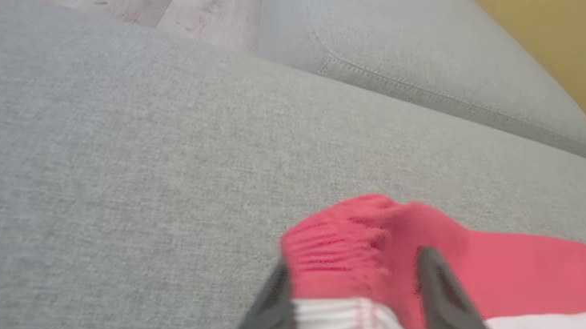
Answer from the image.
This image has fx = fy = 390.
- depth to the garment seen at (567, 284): 141 millimetres
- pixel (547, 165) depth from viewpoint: 326 millimetres
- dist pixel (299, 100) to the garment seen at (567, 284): 200 millimetres
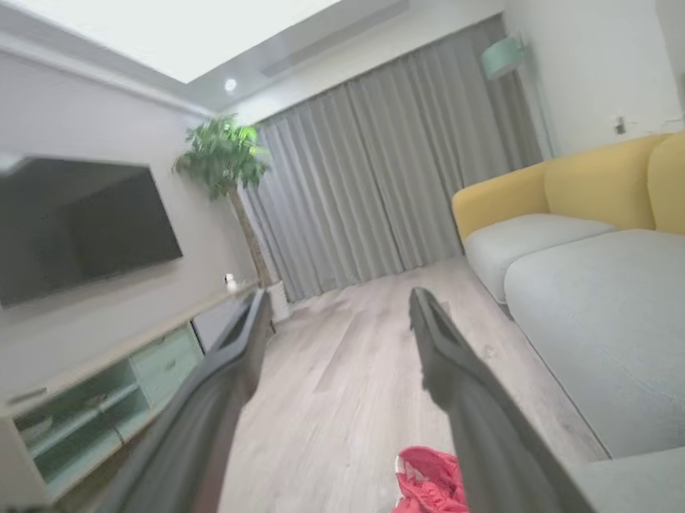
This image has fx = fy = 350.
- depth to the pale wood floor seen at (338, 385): 1677 millimetres
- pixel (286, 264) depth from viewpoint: 4104 millimetres
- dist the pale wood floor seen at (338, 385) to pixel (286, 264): 2565 millimetres
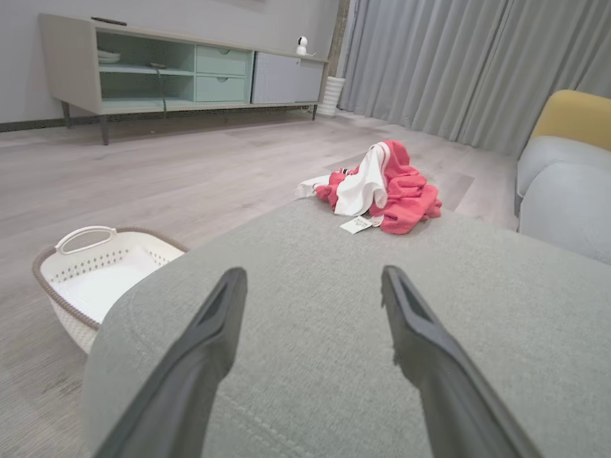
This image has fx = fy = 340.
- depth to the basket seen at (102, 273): 737 millimetres
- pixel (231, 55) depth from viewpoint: 2061 millimetres
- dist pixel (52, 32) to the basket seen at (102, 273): 1378 millimetres
